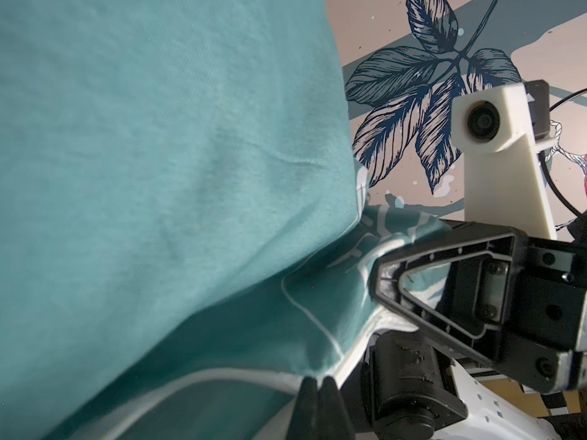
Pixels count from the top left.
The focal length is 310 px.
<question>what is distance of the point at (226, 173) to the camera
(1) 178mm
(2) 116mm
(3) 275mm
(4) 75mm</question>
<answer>(4) 75mm</answer>
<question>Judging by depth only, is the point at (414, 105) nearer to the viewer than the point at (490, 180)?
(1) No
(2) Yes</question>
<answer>(1) No</answer>
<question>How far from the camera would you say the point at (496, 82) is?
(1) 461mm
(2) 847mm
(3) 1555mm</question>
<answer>(1) 461mm</answer>
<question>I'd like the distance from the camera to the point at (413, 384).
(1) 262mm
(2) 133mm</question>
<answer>(1) 262mm</answer>
